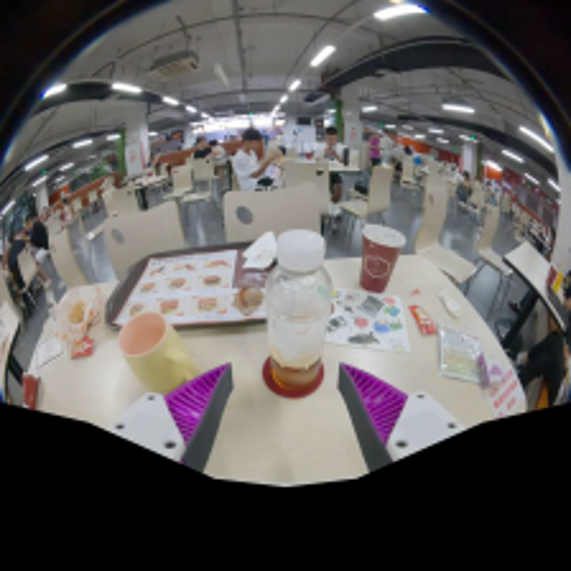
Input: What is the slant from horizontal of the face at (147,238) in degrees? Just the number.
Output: 75
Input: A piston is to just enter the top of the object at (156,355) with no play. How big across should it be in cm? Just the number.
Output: 7.7
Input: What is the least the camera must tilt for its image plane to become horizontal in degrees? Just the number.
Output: 52
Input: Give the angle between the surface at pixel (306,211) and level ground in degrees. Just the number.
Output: 73
